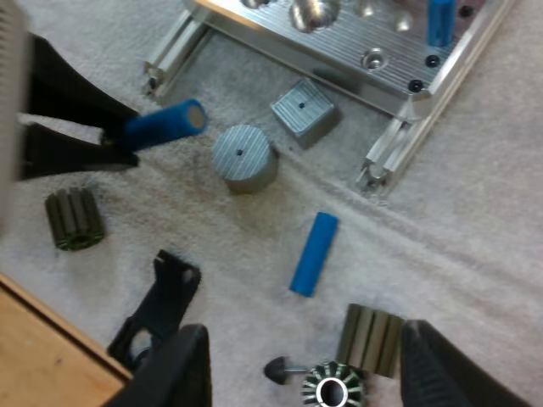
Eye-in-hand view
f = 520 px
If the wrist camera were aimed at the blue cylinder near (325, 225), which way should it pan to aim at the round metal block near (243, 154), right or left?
left
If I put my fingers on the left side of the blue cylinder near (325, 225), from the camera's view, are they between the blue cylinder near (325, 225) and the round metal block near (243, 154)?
yes
